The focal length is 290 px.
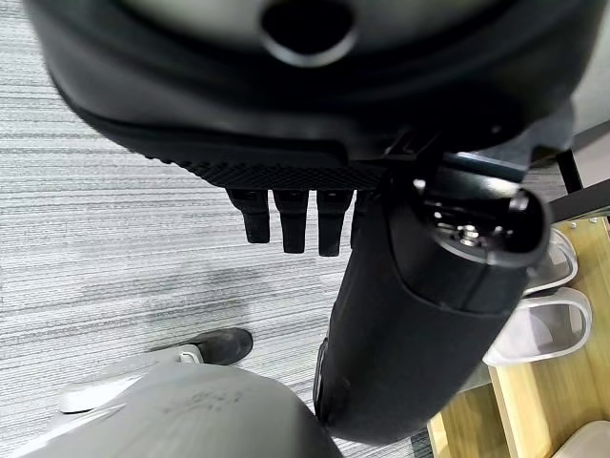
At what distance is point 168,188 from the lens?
0.55 meters

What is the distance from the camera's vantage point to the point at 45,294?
479 mm

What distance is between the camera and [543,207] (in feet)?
0.20

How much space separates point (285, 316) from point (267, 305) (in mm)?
43

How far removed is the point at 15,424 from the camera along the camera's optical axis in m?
0.45

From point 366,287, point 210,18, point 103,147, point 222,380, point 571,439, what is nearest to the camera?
point 210,18

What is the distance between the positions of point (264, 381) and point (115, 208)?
20.57 inches

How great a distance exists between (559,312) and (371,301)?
45.5cm

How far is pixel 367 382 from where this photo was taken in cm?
8.0

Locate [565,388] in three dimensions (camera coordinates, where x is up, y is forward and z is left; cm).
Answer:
(-21.9, 42.3, -36.3)

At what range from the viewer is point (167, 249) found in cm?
53.6

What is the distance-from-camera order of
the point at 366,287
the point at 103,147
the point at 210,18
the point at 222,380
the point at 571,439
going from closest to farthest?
the point at 210,18, the point at 366,287, the point at 222,380, the point at 571,439, the point at 103,147

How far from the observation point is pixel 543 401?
405 mm

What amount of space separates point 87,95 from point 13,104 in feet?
2.25

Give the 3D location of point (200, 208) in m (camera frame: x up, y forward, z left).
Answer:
(0.062, 0.561, 0.231)

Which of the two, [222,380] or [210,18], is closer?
[210,18]

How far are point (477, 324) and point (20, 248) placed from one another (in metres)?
0.67

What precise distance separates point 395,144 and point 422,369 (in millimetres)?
53

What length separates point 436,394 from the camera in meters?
0.07

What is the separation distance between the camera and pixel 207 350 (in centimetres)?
50.8

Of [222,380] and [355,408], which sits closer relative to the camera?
[355,408]

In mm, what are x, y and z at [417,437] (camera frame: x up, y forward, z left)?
(-448, 659, -224)
